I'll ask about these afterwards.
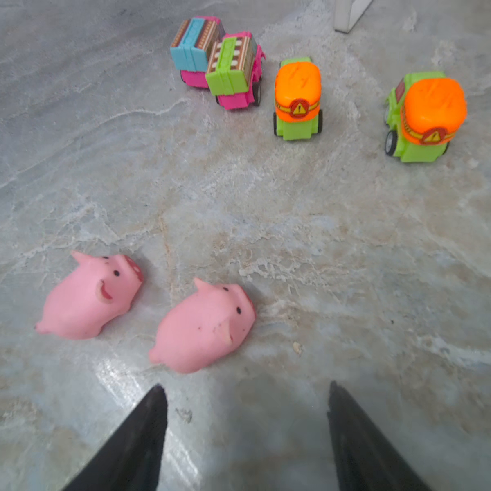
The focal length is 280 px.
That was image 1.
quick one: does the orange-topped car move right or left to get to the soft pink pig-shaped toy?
left
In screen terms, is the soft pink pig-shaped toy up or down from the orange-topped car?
down
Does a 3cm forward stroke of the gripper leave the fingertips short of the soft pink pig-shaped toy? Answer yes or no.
Yes
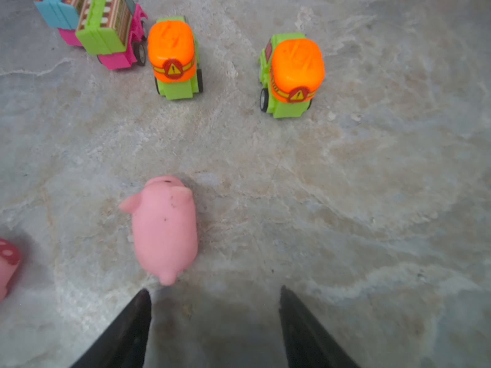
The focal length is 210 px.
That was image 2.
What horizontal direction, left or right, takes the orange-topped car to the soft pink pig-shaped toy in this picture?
left
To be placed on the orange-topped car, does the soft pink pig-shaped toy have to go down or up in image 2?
up
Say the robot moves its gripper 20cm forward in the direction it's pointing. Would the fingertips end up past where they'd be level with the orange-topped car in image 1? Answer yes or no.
Yes
